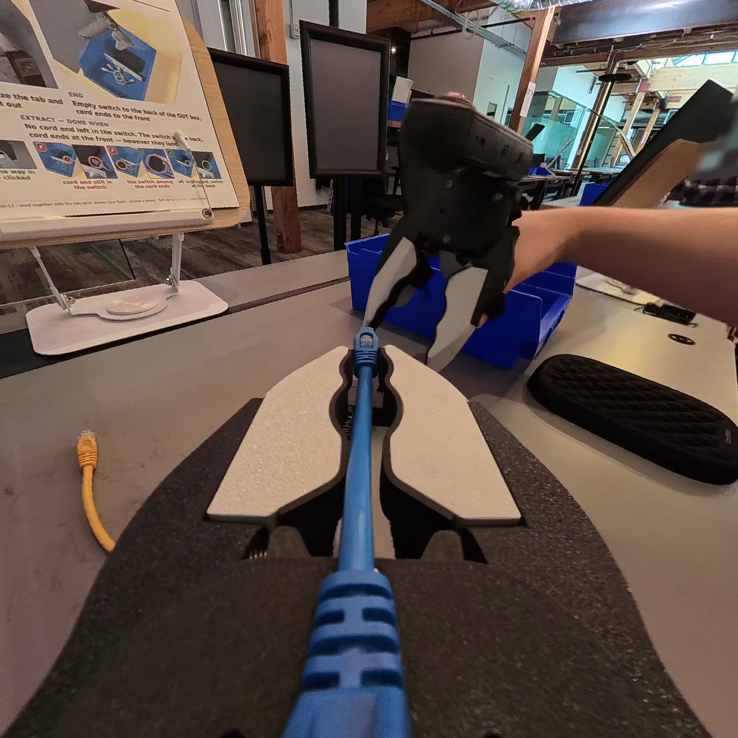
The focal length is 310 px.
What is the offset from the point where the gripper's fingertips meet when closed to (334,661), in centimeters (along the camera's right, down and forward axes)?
(-0.4, 4.7, -10.3)

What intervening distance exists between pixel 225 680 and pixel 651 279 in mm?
354

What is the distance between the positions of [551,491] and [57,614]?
0.256 metres

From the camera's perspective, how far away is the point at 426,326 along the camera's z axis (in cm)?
44.0

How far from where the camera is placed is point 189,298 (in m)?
0.499

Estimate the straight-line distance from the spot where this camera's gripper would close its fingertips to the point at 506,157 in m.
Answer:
0.161

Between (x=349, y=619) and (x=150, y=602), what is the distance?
0.033 m

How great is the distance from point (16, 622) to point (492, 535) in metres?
0.258

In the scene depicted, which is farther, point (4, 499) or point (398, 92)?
point (398, 92)

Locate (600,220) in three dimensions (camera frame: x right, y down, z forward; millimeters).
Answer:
(193, -124, 258)

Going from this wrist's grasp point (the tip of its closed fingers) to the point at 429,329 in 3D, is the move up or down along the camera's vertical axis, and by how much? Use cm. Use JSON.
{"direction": "up", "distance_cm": 4.8}

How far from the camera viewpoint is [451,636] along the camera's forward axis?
0.044 meters

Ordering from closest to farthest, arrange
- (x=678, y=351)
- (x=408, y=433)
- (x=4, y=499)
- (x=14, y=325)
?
1. (x=408, y=433)
2. (x=4, y=499)
3. (x=14, y=325)
4. (x=678, y=351)

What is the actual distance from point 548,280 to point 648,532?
37.4cm

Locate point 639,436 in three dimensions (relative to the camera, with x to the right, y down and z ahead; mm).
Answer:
(250, 62, 286)

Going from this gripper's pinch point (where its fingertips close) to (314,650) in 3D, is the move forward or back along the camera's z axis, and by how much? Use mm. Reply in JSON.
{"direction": "back", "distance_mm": 102}

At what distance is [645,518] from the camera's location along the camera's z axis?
23.8cm

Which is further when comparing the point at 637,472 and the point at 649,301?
the point at 649,301

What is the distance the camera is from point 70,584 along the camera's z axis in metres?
0.181

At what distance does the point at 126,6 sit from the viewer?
0.327 meters

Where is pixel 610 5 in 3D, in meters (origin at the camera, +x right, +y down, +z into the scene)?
(3.231, -4.868, 4.148)

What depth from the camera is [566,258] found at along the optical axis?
282 mm

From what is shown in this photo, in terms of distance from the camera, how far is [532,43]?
4.736 meters

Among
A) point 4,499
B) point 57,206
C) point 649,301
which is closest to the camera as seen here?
point 4,499

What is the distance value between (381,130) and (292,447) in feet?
3.685

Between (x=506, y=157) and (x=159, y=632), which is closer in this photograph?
(x=159, y=632)

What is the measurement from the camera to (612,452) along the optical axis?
0.291 m
